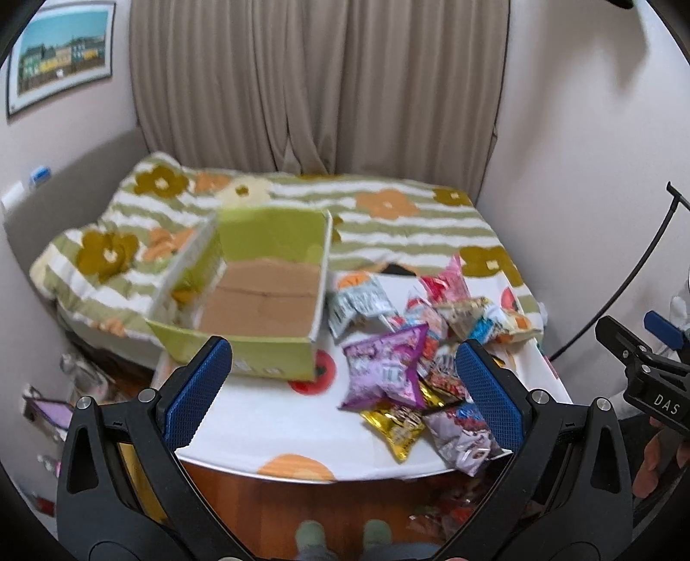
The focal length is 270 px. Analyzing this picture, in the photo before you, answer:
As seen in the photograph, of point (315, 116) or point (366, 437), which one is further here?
point (315, 116)

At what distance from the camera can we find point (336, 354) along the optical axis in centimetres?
43.6

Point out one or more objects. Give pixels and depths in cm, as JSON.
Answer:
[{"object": "desk", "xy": [268, 432], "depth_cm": 32.5}]

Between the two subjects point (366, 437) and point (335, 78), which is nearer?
point (366, 437)

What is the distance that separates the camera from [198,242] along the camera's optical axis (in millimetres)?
462

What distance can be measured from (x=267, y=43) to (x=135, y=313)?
1278 mm

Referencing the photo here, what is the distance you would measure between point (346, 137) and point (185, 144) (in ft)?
3.309

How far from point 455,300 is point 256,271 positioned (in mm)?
422

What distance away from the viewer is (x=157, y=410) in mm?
60

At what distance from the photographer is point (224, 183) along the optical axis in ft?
4.167

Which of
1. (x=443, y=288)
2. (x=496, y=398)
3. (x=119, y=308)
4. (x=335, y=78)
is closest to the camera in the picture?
(x=496, y=398)

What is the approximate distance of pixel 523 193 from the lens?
3.394 ft

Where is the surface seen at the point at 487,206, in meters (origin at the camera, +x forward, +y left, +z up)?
(1.371, -0.840, 0.347)

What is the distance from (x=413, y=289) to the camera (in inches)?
22.47

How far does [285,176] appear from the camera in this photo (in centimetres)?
134.9

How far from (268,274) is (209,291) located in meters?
0.136

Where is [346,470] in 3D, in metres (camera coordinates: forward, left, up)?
(0.283, -0.002, -0.281)

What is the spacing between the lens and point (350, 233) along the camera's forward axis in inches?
41.41
